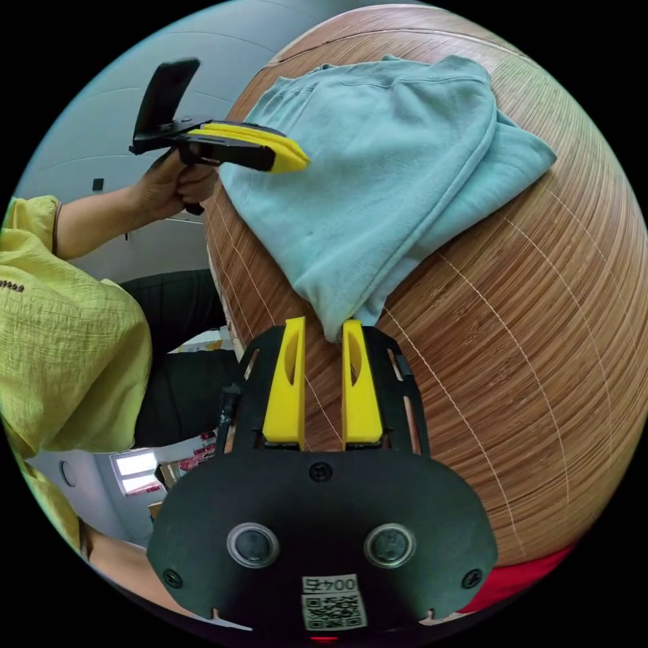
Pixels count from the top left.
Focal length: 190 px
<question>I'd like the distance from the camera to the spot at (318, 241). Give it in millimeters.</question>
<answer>184</answer>
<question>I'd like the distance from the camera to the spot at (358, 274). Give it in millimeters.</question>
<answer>144</answer>
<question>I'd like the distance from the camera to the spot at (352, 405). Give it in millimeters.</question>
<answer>70</answer>
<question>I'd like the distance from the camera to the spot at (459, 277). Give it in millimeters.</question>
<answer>123</answer>
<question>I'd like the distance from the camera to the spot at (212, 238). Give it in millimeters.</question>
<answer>473</answer>
